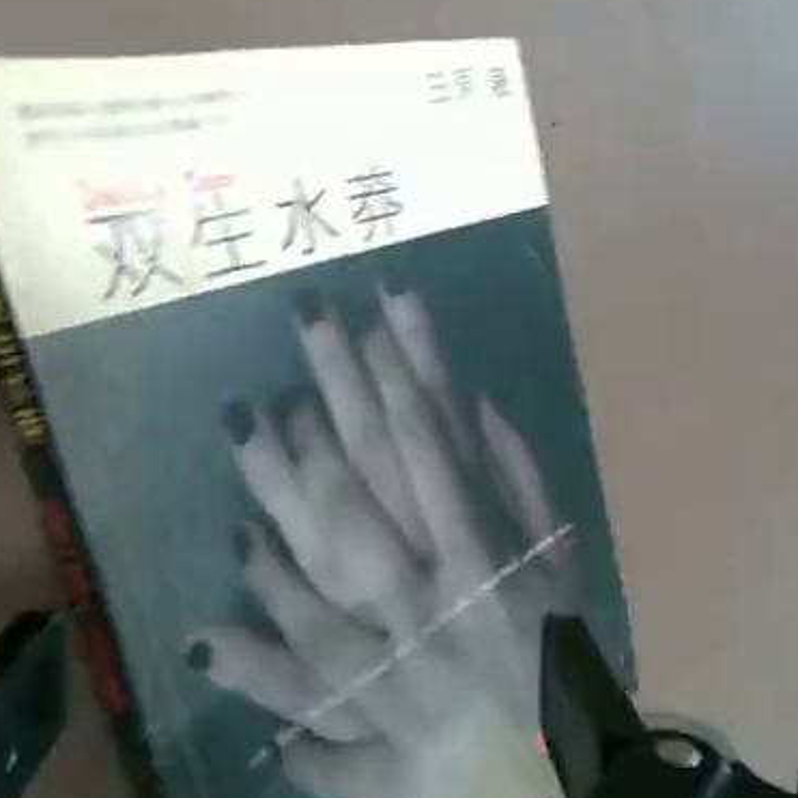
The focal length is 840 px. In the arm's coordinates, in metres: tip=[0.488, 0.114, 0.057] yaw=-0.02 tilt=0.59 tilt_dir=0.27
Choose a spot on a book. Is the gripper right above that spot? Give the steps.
Book: pixel (265, 282)
Going straight down, the gripper lands at: (258, 603)
Offset right in the picture: about 0.005 m
Offset up in the picture: about 0.068 m
Picture right, in the arm's axes = (cos(yaw), sin(yaw)) = (cos(-0.02), sin(-0.02)) = (1.000, -0.020)
Picture up, in the arm's axes = (-sin(yaw), cos(yaw)) = (0.020, 1.000)
Move = offset right * picture right + offset up * picture up = 0.005 * (1.000, -0.020) + 0.068 * (0.020, 1.000) = (0.006, 0.068) m
New position = tip + move = (0.488, 0.114) + (0.006, 0.068) = (0.494, 0.182) m
Length of the move = sqrt(0.006^2 + 0.068^2) = 0.068 m
Lined up (within 0.02 m)? 0.068 >= 0.02, so no
